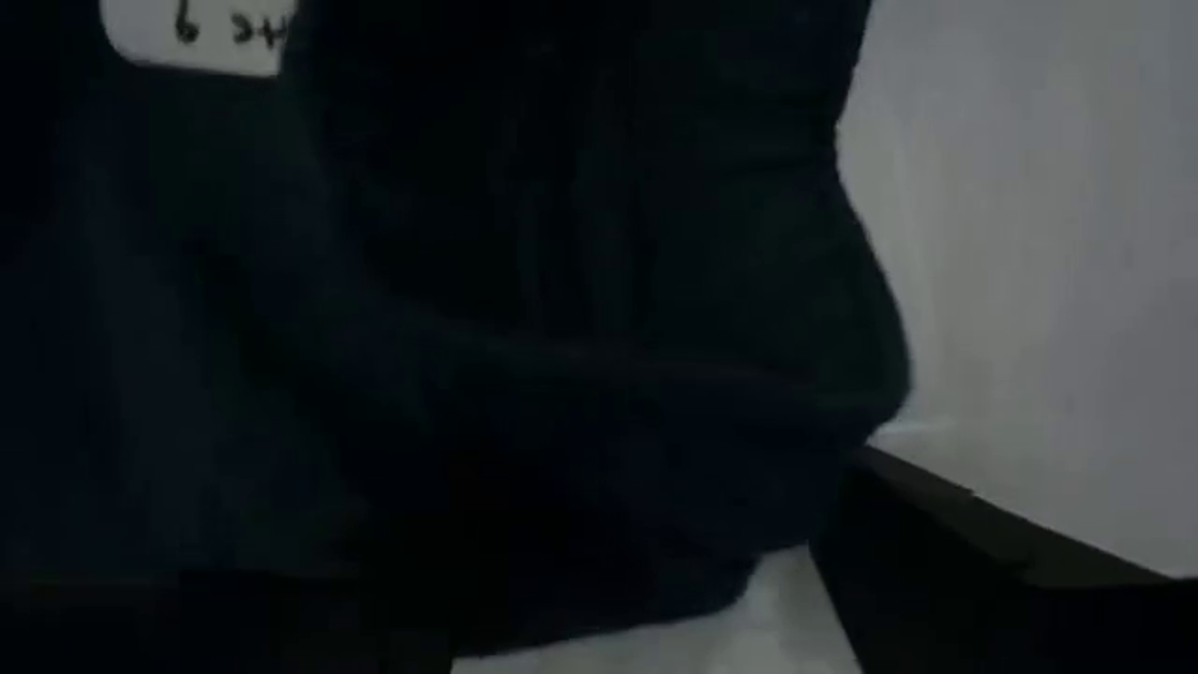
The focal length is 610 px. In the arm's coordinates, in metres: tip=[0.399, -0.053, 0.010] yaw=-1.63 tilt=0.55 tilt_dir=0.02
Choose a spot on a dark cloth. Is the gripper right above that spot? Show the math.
Dark cloth: at (452, 336)
Going straight down, the gripper lands at: (660, 448)
Offset right in the picture ~ -0.038 m
Offset up in the picture ~ 0.021 m
Picture right, in the arm's axes = (cos(yaw), sin(yaw)) = (cos(-1.63), sin(-1.63)) = (-0.059, -0.998)
Picture up, in the arm's axes = (-sin(yaw), cos(yaw)) = (0.998, -0.059)
Move = offset right * picture right + offset up * picture up = -0.038 * (-0.059, -0.998) + 0.021 * (0.998, -0.059) = (0.023, 0.037) m
Target = tip + move = (0.399, -0.053) + (0.023, 0.037) = (0.422, -0.016) m
Length of the move = sqrt(0.023**2 + 0.037**2) = 0.044 m
Lined up (within 0.02 m)? 0.044 >= 0.02, so no
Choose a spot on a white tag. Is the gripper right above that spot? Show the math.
White tag: at (221, 36)
Going straight down, the gripper lands at: (660, 448)
Offset right in the picture ~ -0.092 m
Offset up in the picture ~ 0.087 m
Picture right, in the arm's axes = (cos(yaw), sin(yaw)) = (cos(-1.63), sin(-1.63)) = (-0.059, -0.998)
Picture up, in the arm's axes = (-sin(yaw), cos(yaw)) = (0.998, -0.059)
Move = offset right * picture right + offset up * picture up = -0.092 * (-0.059, -0.998) + 0.087 * (0.998, -0.059) = (0.092, 0.087) m
Target = tip + move = (0.399, -0.053) + (0.092, 0.087) = (0.491, 0.034) m
Length of the move = sqrt(0.092**2 + 0.087**2) = 0.127 m
Lined up (within 0.02 m)? 0.127 >= 0.02, so no
